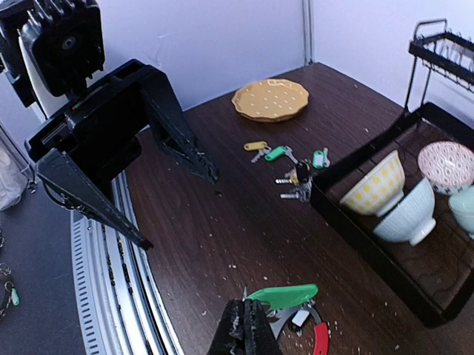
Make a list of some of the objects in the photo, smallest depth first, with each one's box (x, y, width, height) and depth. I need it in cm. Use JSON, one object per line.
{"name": "light blue bowl", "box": [373, 178, 63, 68], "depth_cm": 26.2}
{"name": "black dish rack", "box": [310, 19, 164, 309], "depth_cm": 26.9}
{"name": "yellow polka dot bowl", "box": [340, 150, 65, 67], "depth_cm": 29.7}
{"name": "pink patterned bowl", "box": [418, 141, 56, 54], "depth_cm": 36.1}
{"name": "key", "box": [251, 147, 21, 16], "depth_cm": 51.8}

